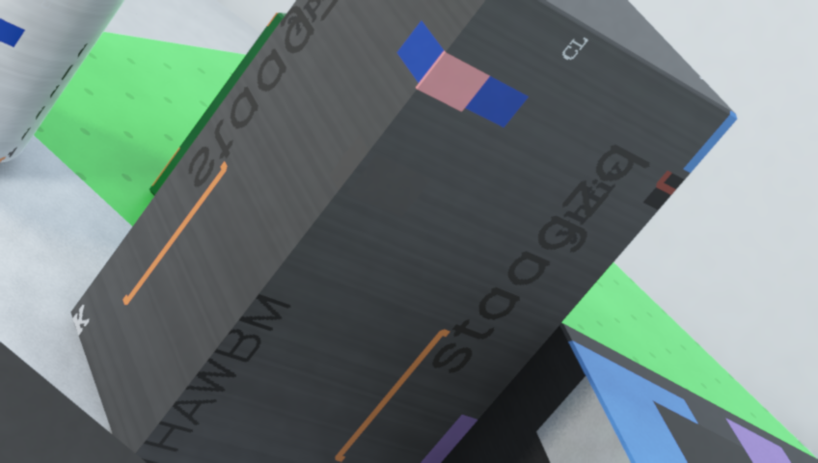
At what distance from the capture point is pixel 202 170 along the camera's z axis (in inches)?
15.92

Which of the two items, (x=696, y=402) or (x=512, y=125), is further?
(x=696, y=402)

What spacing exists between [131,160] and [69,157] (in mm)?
33

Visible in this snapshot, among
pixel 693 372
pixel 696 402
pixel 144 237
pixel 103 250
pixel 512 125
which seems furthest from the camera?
pixel 693 372

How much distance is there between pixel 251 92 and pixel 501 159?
0.070m

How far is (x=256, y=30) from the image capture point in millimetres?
3710

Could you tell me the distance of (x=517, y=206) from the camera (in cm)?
38.5

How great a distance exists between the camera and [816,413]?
3.846m

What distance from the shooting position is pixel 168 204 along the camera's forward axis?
411 mm

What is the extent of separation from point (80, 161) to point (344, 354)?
0.528ft

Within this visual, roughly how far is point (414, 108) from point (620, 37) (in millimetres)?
58

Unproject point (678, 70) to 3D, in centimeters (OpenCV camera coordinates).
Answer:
(6.8, -4.0, 39.1)

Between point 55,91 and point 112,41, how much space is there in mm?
164

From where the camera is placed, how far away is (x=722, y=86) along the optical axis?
3.622 meters

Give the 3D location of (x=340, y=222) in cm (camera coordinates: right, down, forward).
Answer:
(-1.6, -0.2, 36.5)

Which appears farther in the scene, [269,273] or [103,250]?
[103,250]

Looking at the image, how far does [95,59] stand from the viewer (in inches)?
23.31

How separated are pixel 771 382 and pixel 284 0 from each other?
1.507m

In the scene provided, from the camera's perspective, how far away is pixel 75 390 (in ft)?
1.325

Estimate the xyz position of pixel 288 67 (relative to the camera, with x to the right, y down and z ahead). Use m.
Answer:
(-0.030, -0.041, 0.390)

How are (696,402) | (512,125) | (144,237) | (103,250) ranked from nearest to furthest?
(512,125) → (144,237) → (696,402) → (103,250)

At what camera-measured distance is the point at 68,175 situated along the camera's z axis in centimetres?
49.9

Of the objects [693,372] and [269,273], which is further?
[693,372]
